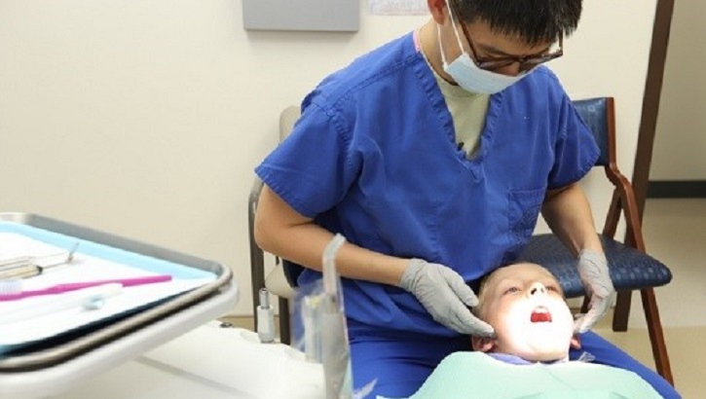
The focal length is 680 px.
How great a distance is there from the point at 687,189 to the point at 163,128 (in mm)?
3360

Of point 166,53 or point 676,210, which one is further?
point 676,210

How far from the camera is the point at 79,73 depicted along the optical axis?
2.36 meters

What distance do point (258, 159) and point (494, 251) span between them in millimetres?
1355

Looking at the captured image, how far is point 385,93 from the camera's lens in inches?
47.5

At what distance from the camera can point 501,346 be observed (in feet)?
4.06

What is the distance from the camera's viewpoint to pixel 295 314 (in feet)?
2.08

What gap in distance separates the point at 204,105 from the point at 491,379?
63.0 inches

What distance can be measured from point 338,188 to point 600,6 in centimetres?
158

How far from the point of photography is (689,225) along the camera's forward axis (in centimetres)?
386

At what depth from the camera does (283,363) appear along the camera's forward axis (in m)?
0.72

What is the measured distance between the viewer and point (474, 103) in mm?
1271

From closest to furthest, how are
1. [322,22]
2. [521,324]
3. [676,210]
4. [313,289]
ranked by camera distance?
[313,289] < [521,324] < [322,22] < [676,210]

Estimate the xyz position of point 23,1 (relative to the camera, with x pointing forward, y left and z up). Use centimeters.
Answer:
(229, 110, 66)

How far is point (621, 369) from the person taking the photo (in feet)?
3.97

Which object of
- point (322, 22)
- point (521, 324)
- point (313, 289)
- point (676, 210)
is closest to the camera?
point (313, 289)

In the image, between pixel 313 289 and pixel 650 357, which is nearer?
pixel 313 289

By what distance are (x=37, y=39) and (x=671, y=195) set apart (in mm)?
3709

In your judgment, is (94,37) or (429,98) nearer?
(429,98)

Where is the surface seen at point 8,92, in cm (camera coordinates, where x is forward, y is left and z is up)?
(238, 120, 37)

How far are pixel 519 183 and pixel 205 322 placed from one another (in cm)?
81

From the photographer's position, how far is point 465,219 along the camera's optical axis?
4.09ft

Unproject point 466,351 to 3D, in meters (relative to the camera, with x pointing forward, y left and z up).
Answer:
(1.23, -0.21, -0.28)
